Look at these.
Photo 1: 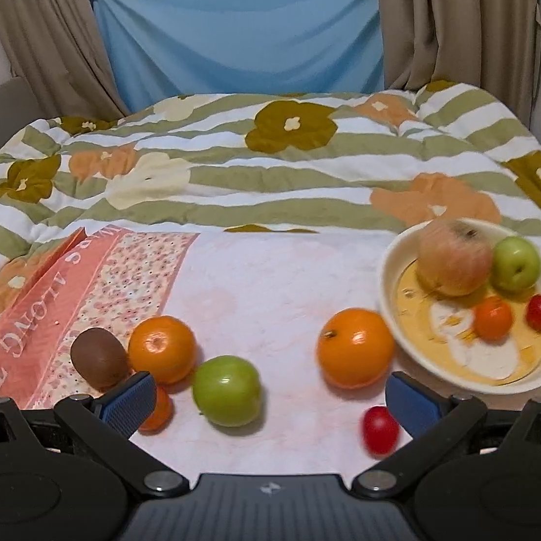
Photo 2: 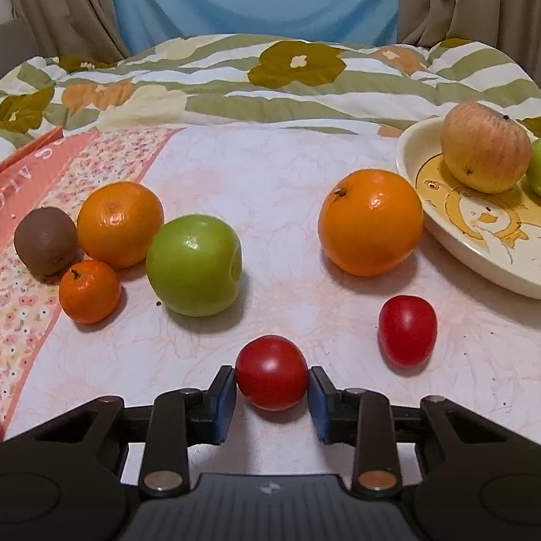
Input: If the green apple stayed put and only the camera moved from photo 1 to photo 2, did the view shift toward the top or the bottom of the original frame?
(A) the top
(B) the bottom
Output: (B)
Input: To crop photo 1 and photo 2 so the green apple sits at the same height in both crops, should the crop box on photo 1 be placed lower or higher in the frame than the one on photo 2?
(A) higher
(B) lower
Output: (B)
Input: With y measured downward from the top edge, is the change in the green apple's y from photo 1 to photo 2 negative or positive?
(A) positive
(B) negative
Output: (B)
